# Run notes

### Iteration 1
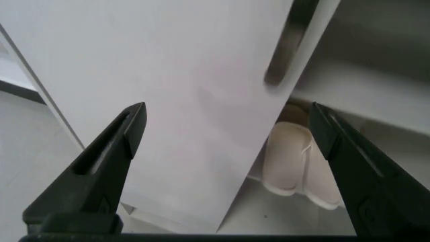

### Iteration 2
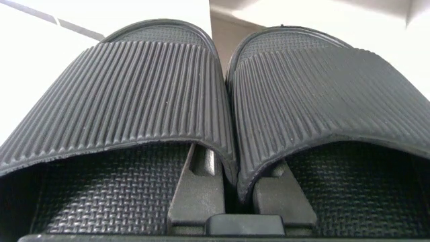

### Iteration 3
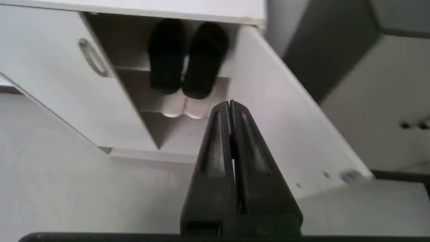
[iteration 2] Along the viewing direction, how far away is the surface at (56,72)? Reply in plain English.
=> The surface at (56,72) is at a depth of 42.3in.
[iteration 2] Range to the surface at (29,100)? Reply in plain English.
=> The camera is separated from the surface at (29,100) by 39.9in.
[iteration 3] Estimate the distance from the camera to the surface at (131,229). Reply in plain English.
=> From where the picture was taken, the surface at (131,229) is about 32.1in away.
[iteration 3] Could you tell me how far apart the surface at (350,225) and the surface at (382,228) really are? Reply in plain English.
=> The distance separating the surface at (350,225) and the surface at (382,228) is roughly 5.3in.
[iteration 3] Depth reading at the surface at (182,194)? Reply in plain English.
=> The surface at (182,194) is at a depth of 34.2in.
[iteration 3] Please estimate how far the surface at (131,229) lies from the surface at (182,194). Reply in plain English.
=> Going straight from the surface at (131,229) to the surface at (182,194) covers 8.7in.
